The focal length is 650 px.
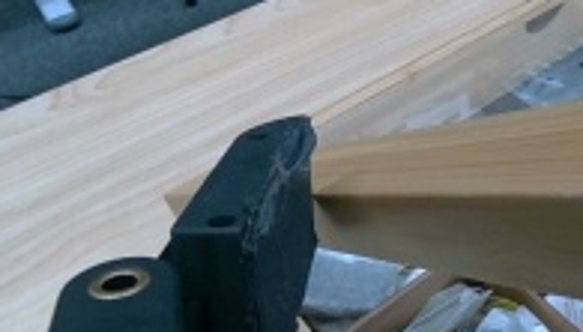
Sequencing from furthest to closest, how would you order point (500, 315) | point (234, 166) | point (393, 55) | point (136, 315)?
point (393, 55) > point (500, 315) > point (234, 166) > point (136, 315)

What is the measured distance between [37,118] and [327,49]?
0.604 ft

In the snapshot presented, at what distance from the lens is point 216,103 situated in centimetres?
42.0

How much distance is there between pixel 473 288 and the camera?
22.6 cm

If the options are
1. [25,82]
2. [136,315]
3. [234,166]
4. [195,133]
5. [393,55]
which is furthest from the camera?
[25,82]

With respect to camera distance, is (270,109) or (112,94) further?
(112,94)

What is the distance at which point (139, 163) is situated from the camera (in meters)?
0.391

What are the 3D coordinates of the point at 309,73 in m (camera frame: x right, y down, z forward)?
(0.013, -0.060, 0.429)

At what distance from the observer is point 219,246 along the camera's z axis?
0.266ft

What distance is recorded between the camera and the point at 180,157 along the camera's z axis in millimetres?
391

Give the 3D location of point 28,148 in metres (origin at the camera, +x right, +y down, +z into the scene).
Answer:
(-0.150, -0.010, 0.412)

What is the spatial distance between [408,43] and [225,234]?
1.248 feet

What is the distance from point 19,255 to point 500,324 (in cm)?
25.2

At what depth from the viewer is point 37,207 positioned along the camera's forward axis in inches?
14.88

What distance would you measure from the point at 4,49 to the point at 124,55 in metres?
0.292

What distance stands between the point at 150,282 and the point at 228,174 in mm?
23

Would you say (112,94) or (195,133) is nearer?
(195,133)

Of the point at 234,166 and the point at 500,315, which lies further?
the point at 500,315

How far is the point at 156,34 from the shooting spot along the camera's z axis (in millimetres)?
1658

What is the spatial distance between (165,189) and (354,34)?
6.77 inches

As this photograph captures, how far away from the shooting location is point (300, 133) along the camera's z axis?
11.5 centimetres

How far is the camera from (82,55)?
5.353 ft

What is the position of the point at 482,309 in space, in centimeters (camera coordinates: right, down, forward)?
(6.7, 5.1, 22.0)
